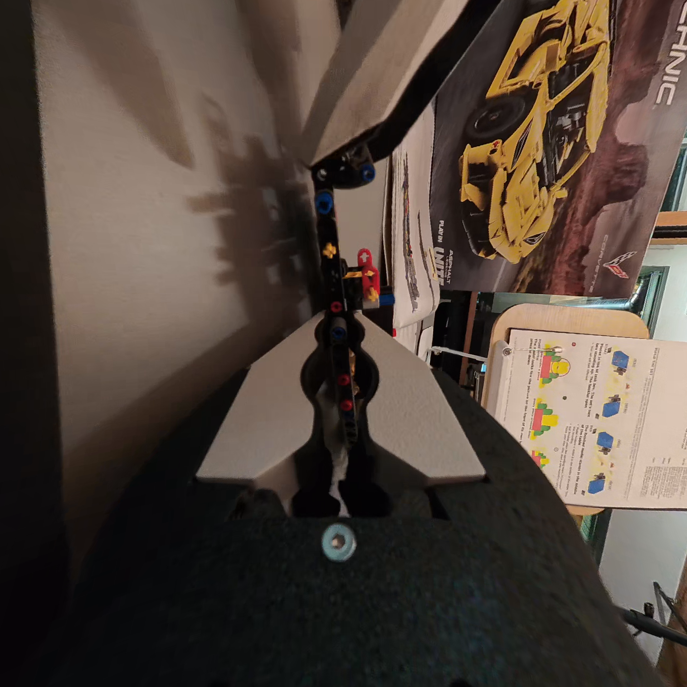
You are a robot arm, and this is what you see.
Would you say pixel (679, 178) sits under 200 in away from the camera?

Yes.

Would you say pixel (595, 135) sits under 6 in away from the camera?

No.

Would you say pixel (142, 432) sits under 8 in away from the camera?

Yes.

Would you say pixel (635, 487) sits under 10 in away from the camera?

No.

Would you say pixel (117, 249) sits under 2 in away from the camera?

No.

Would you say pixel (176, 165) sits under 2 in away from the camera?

No.

